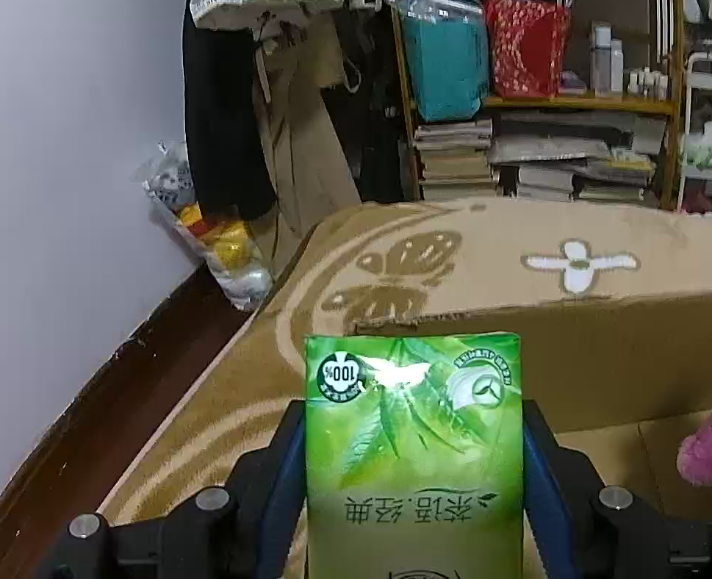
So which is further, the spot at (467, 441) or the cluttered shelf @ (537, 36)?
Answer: cluttered shelf @ (537, 36)
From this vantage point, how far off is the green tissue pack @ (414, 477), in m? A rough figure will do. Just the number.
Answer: 0.09
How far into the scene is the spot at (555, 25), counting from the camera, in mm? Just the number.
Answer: 834
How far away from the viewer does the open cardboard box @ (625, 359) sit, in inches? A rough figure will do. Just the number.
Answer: 8
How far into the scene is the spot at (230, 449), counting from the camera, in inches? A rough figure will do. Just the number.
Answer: 12
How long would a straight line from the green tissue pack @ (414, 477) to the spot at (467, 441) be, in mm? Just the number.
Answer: 15
